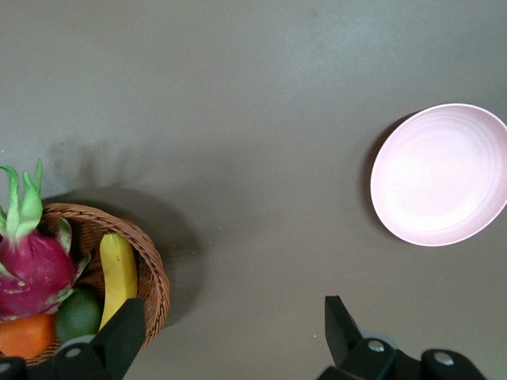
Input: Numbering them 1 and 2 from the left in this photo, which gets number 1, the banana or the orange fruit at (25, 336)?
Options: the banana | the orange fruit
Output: the orange fruit
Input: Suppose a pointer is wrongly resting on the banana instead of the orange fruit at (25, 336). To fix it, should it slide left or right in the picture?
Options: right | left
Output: left
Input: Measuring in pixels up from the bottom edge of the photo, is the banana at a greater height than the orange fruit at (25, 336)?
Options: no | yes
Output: yes
